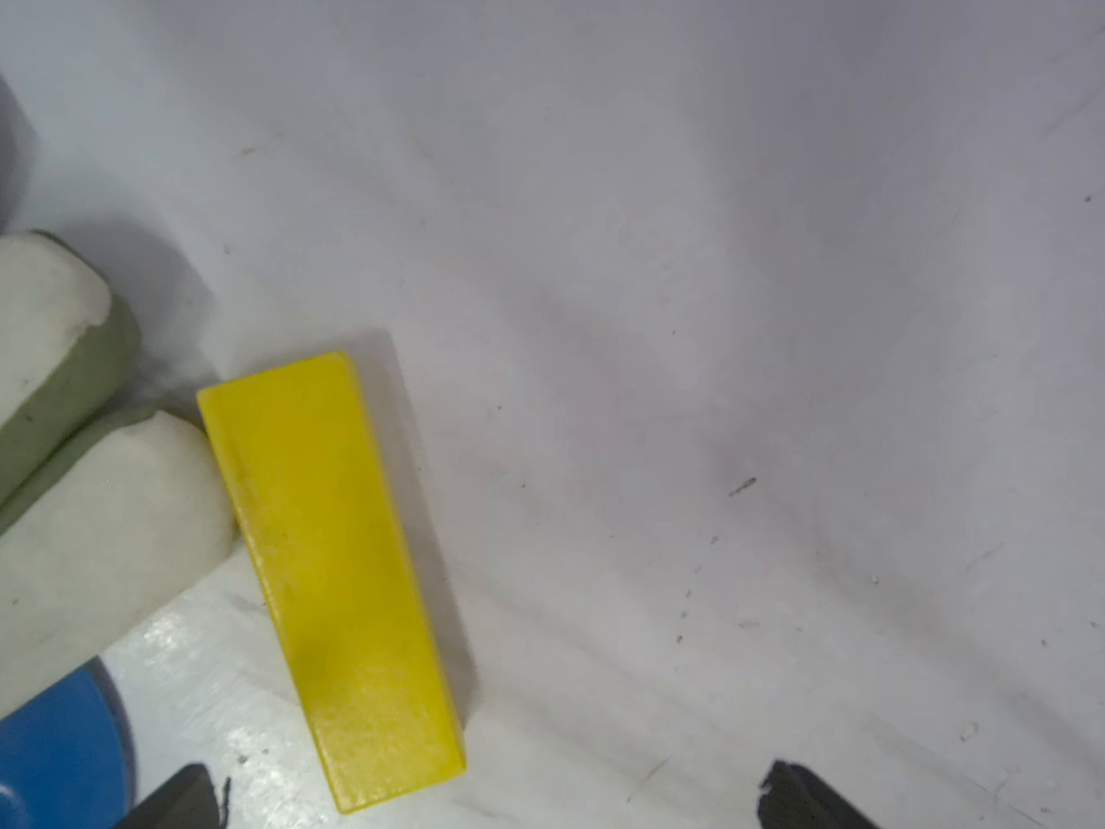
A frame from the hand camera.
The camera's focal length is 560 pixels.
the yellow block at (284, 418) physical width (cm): 3.0
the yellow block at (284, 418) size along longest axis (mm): 91
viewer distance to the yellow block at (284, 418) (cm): 11.2
